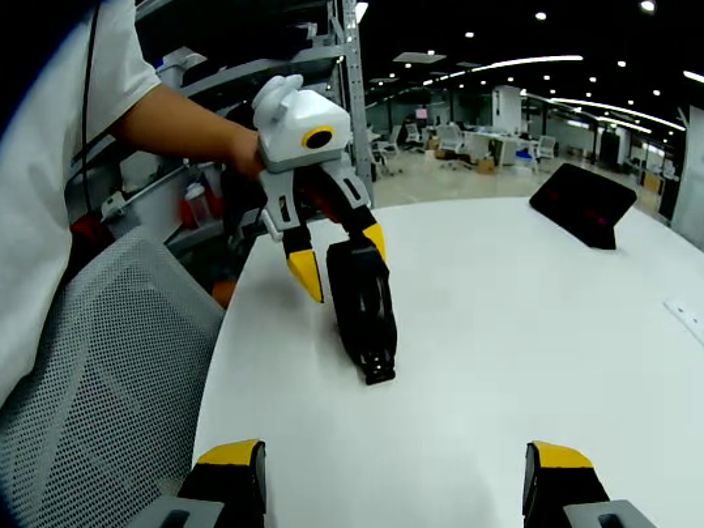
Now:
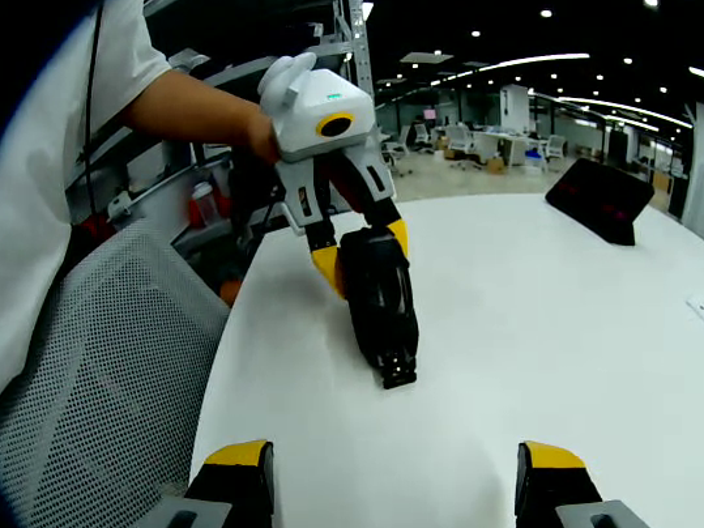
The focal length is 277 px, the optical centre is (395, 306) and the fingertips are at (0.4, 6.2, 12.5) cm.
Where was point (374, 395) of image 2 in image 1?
[356, 391]
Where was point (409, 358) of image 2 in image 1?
[389, 357]
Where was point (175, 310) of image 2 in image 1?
[173, 312]
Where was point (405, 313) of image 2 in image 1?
[384, 317]
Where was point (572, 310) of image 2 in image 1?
[549, 313]
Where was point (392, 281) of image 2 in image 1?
[372, 289]
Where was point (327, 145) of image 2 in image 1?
[309, 158]
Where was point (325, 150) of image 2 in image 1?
[306, 163]
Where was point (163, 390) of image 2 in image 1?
[165, 387]
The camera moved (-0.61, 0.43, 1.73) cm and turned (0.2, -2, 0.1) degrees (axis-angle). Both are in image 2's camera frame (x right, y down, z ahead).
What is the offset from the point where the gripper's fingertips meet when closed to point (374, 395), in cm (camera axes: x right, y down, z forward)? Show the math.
In image 1: (356, 391)
Lens distortion: small
Corrected for the turn = (356, 391) rotated by (-0.2, 2, -0.1) degrees = (366, 392)
Parallax in x = 366 - 374 = -8 px, too small to triangulate
Depth ≈ 18.7 cm
Right of the camera ≈ -1.5 cm
Down from the camera ≈ 6.2 cm
From the fingertips = (right, down, depth) - fingertips = (-1.5, 6.2, 18.7) - (0.4, 6.2, 12.5) = (-1.9, 0.0, 6.2) cm
Between the fingers? no
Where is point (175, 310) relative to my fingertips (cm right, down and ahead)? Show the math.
In image 1: (173, 312)
Lens distortion: too large to triangulate
Depth ≈ 22.7 cm
Right of the camera ≈ -23.4 cm
Down from the camera ≈ 0.4 cm
From the fingertips = (right, down, depth) - fingertips = (-23.4, 0.4, 22.7) - (0.4, 6.2, 12.5) = (-23.8, -5.8, 10.2) cm
Between the fingers? no
